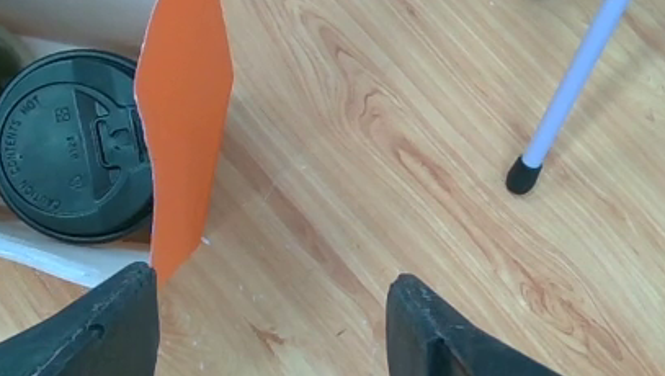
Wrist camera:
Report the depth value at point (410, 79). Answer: Roughly 516mm.
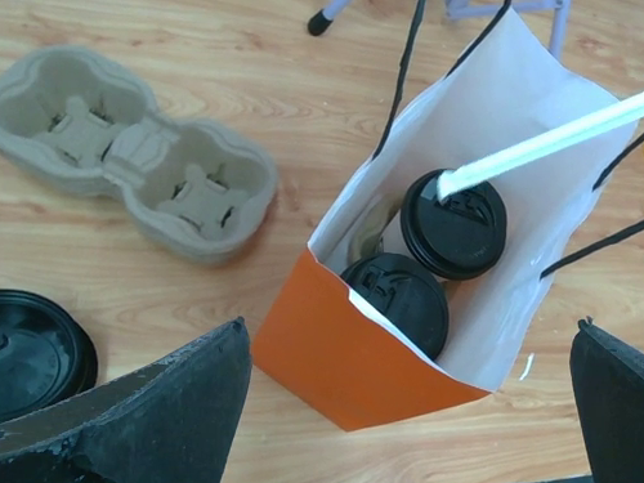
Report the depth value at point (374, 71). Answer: Roughly 634mm.
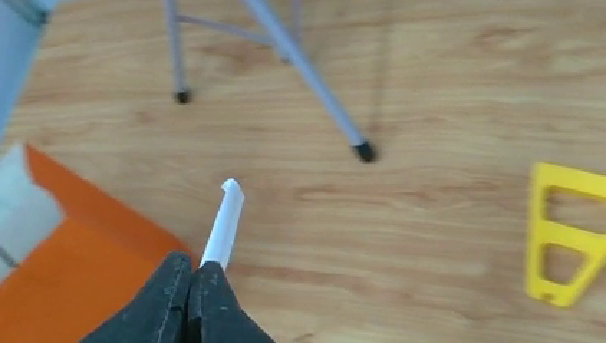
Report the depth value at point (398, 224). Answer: Roughly 643mm.
